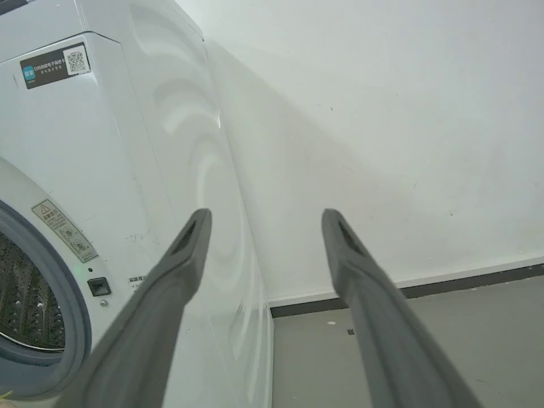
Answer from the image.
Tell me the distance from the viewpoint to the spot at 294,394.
65.2cm.
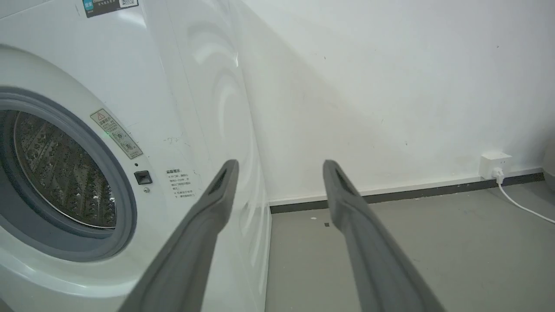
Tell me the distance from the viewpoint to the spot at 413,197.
88.1cm.
